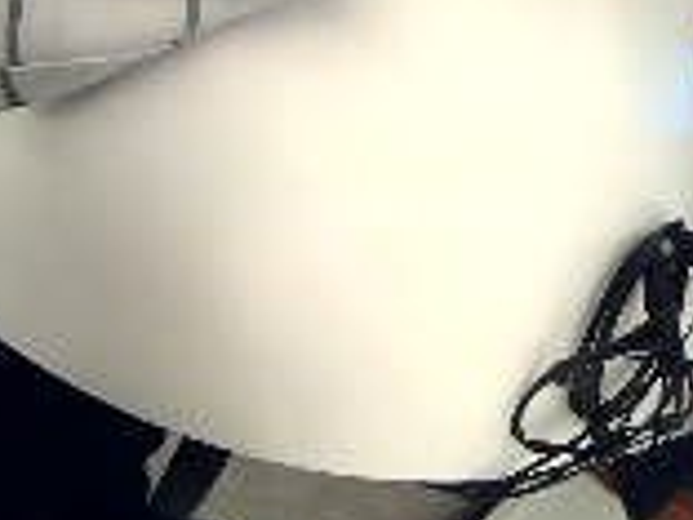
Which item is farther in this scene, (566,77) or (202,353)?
(202,353)

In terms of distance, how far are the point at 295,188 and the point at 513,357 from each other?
178 mm

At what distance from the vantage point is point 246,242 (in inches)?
7.40

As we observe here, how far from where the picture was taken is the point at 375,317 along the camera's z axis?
0.203 meters

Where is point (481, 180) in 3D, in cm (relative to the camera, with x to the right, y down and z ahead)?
(7.5, -4.1, 17.4)

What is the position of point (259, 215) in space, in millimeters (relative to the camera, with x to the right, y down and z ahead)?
(-48, -24, 183)

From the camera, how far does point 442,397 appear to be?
0.735ft

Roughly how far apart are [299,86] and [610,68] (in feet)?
0.649

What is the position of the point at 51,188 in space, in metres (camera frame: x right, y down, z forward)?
(-0.205, -0.036, 0.179)

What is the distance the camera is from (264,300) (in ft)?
0.658

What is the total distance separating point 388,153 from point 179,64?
5.08 inches

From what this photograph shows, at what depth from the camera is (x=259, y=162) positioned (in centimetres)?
17.2

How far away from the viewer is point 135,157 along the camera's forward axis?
0.564 ft

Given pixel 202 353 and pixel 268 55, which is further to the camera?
pixel 202 353

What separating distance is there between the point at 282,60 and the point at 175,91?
6.5 centimetres

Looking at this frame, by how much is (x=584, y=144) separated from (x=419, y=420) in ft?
0.680

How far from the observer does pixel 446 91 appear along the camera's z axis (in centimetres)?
15.8

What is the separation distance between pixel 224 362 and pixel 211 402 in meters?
0.042

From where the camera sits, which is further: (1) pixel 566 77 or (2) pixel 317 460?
(2) pixel 317 460

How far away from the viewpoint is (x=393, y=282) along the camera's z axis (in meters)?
0.195

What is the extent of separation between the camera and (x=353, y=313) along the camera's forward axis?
20.2 cm
